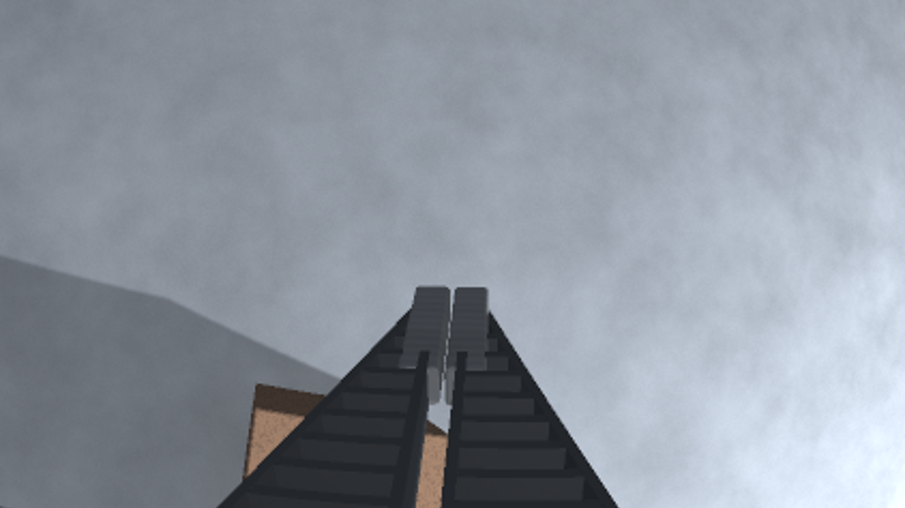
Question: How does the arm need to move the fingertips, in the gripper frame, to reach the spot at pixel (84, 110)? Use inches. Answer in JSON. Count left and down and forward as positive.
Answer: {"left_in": 7.5, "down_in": -0.5, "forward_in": 5.9}

